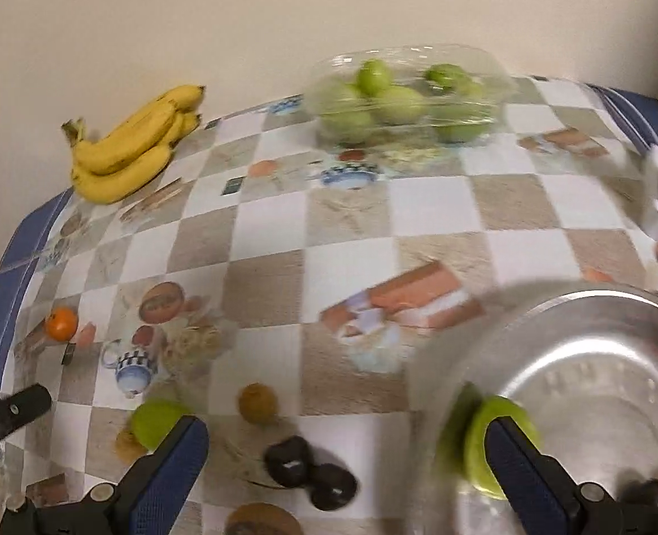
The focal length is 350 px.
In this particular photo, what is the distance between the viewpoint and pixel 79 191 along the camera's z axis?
1.279 feet

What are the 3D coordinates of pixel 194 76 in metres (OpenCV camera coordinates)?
(-0.179, -0.261, 0.389)

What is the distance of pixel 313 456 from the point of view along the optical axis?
17.9 cm

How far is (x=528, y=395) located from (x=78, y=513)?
212mm

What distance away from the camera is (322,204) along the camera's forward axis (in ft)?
0.93

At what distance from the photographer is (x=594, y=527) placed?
40mm

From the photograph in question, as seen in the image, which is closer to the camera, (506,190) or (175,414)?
(175,414)

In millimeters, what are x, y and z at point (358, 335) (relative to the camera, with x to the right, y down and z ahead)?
(18, 43, 215)

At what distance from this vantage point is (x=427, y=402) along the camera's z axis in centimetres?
18.2

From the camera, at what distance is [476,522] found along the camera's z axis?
13.5cm

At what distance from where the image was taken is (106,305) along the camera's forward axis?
29.6cm

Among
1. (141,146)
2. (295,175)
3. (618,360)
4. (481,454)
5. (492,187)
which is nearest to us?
(481,454)

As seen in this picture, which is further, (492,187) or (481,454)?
(492,187)

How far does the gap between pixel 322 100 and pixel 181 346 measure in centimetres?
24.9

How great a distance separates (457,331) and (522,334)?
44mm

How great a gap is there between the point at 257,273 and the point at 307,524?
0.18m

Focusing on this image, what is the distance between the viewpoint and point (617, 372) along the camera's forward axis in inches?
6.06

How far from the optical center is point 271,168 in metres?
0.33

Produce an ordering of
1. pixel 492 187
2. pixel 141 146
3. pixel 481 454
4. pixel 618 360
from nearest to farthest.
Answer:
pixel 481 454 → pixel 618 360 → pixel 492 187 → pixel 141 146

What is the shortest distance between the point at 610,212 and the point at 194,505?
38.9 centimetres

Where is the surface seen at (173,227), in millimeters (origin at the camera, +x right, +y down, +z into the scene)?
(-156, -45, 325)

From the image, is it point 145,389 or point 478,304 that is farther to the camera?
point 145,389

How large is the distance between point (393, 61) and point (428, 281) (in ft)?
0.86
